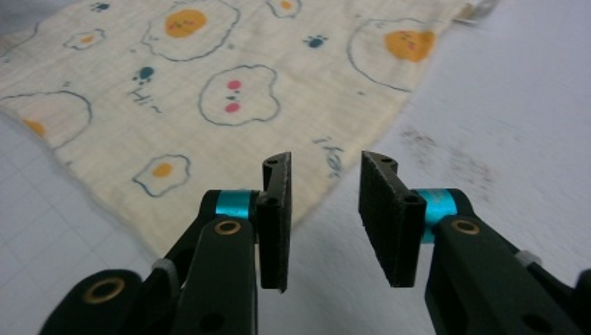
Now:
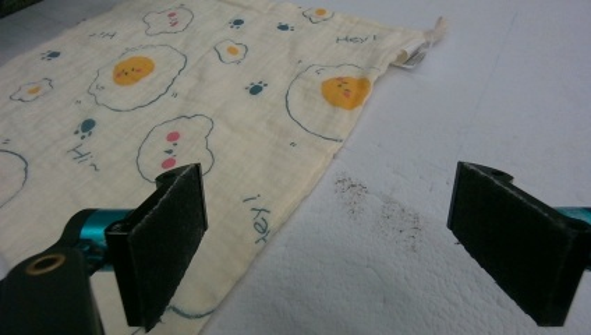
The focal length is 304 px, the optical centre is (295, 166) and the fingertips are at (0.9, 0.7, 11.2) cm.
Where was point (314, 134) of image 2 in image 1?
[381, 84]
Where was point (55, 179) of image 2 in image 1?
[118, 117]
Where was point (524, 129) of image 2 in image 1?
out of view
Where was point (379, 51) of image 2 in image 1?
[441, 5]
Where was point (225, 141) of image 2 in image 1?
[289, 90]
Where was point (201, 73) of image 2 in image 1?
[256, 26]
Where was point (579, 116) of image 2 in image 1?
out of view
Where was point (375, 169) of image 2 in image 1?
[443, 123]
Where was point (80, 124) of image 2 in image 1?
[138, 72]
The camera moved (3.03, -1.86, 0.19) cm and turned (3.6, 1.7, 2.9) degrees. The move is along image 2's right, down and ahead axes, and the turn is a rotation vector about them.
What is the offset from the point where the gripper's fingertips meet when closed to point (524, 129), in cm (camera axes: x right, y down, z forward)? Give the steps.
In image 1: out of view, so can't triangulate
Depth ≈ 17.8 cm
Right of the camera ≈ 13.6 cm
Down from the camera ≈ -2.2 cm
From the fingertips = (right, down, depth) - fingertips = (13.6, -2.2, 17.8) - (0.9, 0.7, 11.2) = (12.7, -2.9, 6.6) cm
Is that point where the fingertips would close? no
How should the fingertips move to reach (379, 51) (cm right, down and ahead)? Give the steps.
In image 1: (441, 5)
Lens distortion: small
Corrected for the turn = (441, 5) rotated by (-3.6, -1.7, -2.9) degrees = (418, 24)
Disparity in x = 418 - 379 = 39 px
Pixels from centre = 418 - 295 = 123 px
Depth = (focal length × move right - pixels from centre × move ahead) / disparity = (304 × 3.03 - 123 × 0.19) / 39 = (921.12 - 23.37) / 39 = 897.75 / 39 = 23.0 cm
Right of the camera = (x - centre x) × depth / focal length = (379 - 295) × 23.0 / 304 = 6.4 cm
Down from the camera = (y - centre y) × depth / focal length = (51 - 166) × 23.0 / 304 = -8.7 cm
From the fingertips = (right, down, depth) - fingertips = (6.4, -8.7, 23.0) - (0.9, 0.7, 11.2) = (5.5, -9.4, 11.8) cm
Is that point where the fingertips would close? no
